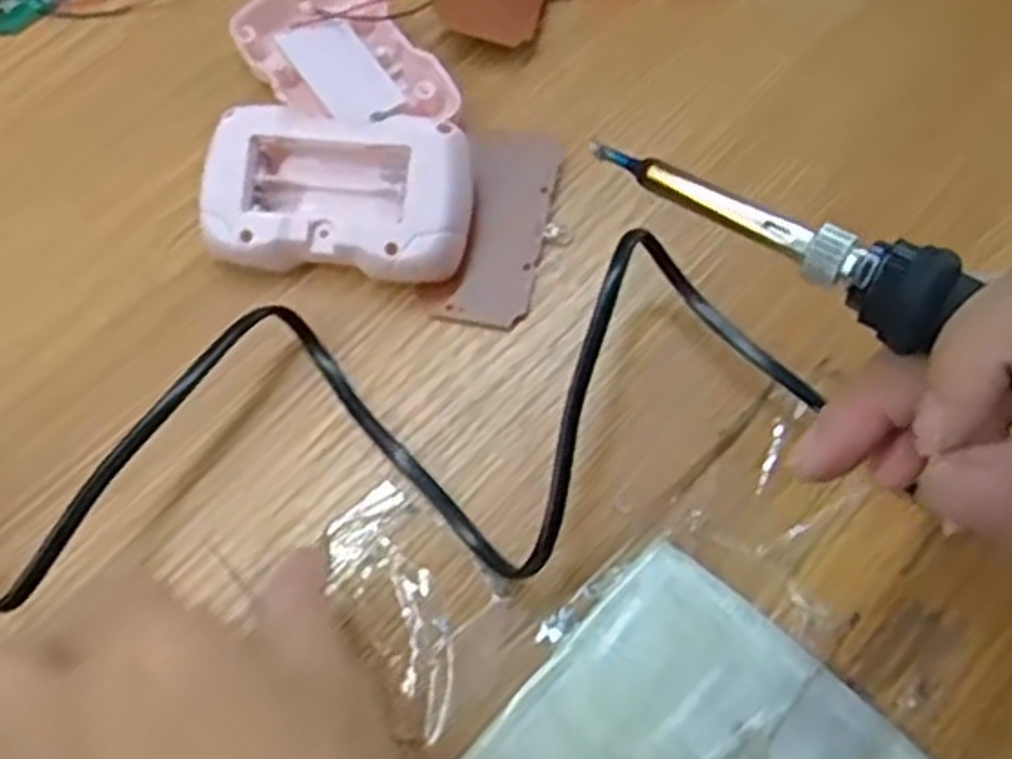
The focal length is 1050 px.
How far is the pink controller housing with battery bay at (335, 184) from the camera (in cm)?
34.4
